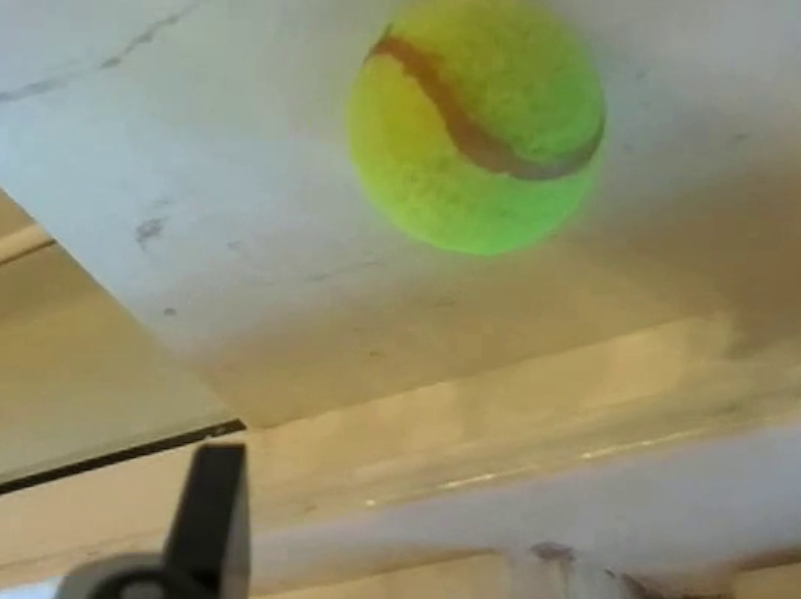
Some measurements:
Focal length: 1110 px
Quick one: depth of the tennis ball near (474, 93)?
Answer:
Roughly 0.242m.
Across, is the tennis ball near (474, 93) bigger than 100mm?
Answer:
Nope.
